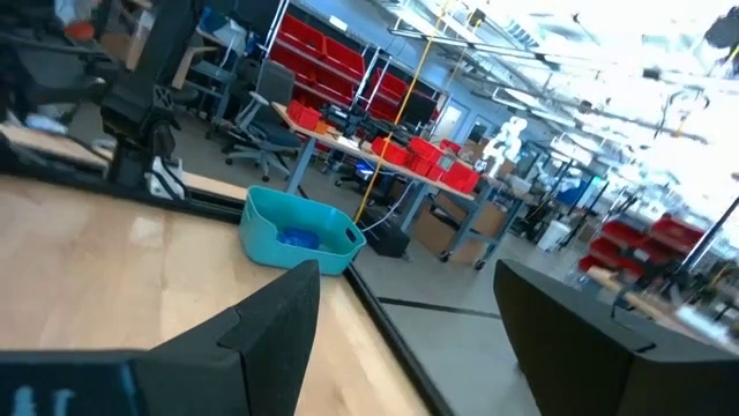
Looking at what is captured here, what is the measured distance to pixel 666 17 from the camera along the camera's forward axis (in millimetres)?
3557

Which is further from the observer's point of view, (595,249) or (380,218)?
(595,249)

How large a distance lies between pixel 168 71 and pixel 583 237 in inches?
201.64

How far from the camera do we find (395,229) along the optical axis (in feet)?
10.85

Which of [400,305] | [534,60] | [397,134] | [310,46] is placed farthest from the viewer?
[534,60]

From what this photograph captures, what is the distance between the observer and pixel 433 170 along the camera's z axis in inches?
121.36

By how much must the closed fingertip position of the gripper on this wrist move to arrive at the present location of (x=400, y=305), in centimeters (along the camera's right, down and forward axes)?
(18.5, 62.9, 245.4)

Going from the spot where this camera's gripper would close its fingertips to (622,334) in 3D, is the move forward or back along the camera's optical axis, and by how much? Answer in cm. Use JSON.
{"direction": "back", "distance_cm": 4.7}

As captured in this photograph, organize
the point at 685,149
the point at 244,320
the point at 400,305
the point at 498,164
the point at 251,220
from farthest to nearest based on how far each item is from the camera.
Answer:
the point at 685,149
the point at 498,164
the point at 400,305
the point at 251,220
the point at 244,320

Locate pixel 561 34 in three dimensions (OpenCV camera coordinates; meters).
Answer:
(2.357, -2.193, 4.594)

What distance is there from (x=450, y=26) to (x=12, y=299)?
17.229 ft

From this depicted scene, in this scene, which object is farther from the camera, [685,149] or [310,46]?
[685,149]

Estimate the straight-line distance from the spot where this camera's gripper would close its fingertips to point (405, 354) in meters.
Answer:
0.43

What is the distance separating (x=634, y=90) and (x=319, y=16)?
388.1cm

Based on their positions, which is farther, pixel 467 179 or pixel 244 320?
pixel 467 179

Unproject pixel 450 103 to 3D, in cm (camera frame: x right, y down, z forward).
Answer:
(103.8, -140.8, 488.6)

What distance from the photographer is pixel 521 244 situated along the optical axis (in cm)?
493.9

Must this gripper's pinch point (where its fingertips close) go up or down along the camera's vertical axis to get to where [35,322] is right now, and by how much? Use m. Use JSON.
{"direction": "down", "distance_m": 0.078}

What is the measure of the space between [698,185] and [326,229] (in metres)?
5.09

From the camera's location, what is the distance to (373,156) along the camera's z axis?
107.25 inches

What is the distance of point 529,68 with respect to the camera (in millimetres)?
4873

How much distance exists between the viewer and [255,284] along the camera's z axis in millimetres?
518

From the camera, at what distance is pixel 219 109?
3.74m

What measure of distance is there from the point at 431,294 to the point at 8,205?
2.76m

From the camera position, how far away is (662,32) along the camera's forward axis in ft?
12.17

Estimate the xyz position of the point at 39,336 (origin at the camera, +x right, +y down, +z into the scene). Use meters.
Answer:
(-0.278, 0.105, 0.310)

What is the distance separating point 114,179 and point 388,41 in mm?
4775
